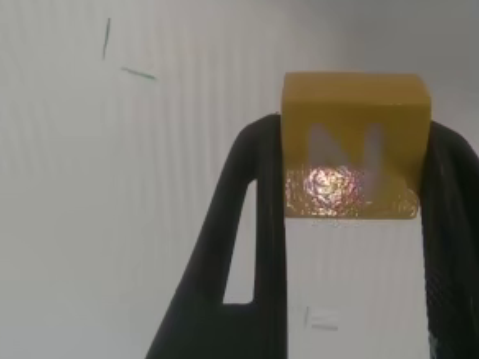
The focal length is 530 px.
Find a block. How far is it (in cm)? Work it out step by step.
Location: (356, 115)
Edge pixels: (356, 72), (356, 217)
Apparent size = 217 − 72 = 145 px
True size ≈ 3.2 cm
Depth = focal length × true size / apparent size = 530 × 3.2 / 145 = 11.7 cm
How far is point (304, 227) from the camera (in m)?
0.186
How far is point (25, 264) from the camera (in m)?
0.193
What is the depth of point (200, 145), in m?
0.169
